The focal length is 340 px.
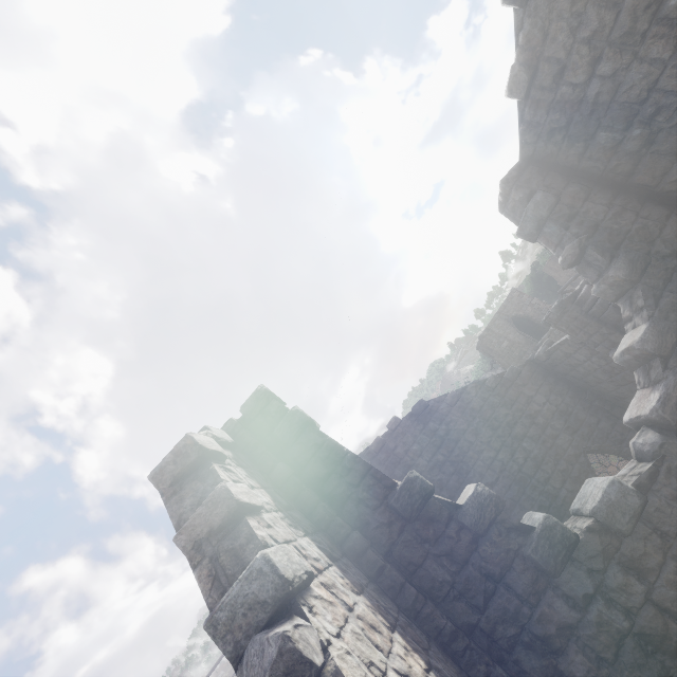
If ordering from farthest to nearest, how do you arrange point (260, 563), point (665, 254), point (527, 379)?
1. point (527, 379)
2. point (665, 254)
3. point (260, 563)

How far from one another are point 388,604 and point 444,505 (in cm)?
162

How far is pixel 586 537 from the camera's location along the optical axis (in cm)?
480

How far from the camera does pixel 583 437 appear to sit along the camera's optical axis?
43.7 ft

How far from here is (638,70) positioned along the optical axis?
18.0 ft

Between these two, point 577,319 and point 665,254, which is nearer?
point 665,254

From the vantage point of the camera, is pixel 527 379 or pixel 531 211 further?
pixel 527 379

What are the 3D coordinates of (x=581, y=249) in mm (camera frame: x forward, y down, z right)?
(6734, -1778, 4830)

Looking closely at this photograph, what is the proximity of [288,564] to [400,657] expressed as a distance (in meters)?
1.54

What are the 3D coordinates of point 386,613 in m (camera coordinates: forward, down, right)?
(4.15, 3.36, 0.59)

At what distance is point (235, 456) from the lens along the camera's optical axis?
18.0ft

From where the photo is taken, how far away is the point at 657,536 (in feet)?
15.3

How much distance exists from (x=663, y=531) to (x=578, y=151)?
22.7 ft

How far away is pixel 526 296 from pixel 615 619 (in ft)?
109

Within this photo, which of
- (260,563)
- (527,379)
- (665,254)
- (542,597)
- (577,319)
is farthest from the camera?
(527,379)

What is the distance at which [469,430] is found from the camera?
46.8 ft

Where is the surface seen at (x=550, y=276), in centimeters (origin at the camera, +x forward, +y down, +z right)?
(7888, -1442, 4942)

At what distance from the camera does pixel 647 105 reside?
573cm

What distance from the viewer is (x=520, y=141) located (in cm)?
755

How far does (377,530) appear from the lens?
5.43 metres

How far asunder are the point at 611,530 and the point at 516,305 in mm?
31956

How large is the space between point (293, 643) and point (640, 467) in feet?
18.6

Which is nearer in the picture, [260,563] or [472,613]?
[260,563]
